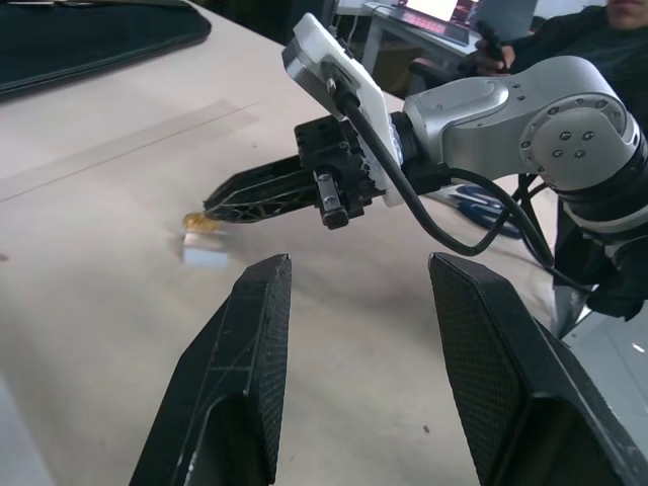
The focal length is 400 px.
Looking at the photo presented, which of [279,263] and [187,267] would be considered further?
[187,267]

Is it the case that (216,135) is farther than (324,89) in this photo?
Yes

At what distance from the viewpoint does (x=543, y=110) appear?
205mm

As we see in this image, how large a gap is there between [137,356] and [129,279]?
5.4 cm

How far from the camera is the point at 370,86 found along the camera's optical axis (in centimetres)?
18.7

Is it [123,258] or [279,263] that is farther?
[123,258]

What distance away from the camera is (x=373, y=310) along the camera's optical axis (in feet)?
0.902

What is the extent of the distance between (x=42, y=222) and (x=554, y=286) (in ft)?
1.287

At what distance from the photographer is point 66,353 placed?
0.666ft

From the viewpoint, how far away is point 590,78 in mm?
202

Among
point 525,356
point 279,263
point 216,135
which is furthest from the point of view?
point 216,135

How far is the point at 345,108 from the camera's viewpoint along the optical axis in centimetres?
18.3

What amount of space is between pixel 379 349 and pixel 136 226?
0.185 m

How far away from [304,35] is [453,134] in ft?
0.318

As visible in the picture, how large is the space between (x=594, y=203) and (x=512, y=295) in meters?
0.214

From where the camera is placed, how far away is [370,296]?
28.4 centimetres

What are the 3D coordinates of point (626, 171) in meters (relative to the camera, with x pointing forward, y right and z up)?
(0.222, 0.169, 0.041)

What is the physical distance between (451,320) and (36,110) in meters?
0.405

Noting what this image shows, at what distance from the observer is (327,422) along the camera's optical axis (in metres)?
0.210

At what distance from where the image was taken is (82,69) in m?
0.402

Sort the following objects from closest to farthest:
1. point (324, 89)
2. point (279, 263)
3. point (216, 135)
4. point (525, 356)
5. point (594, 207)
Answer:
point (525, 356), point (279, 263), point (324, 89), point (594, 207), point (216, 135)

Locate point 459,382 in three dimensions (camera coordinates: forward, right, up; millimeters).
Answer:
(82, 28, -28)

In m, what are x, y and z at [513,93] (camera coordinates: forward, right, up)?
(0.218, 0.104, 0.083)
